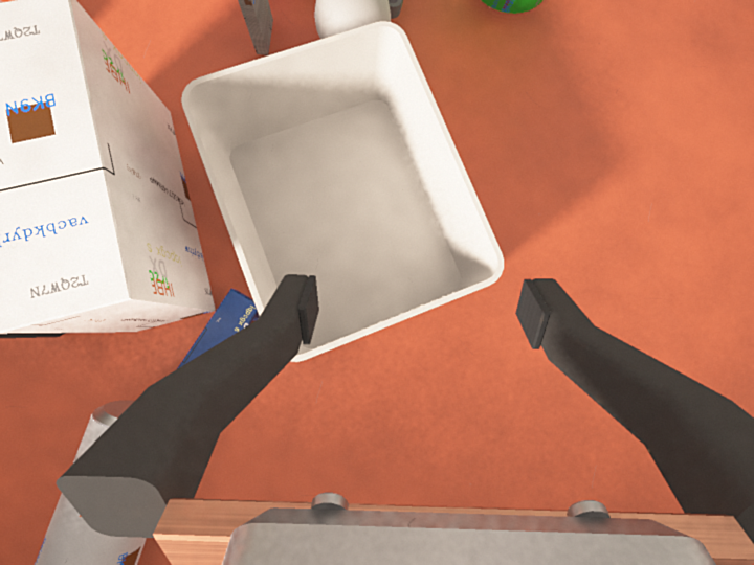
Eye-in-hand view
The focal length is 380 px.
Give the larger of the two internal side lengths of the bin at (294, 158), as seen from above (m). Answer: 0.168
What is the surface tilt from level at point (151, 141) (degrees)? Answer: 90
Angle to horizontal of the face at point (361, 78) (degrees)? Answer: 90
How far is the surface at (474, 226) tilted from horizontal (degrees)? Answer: 90
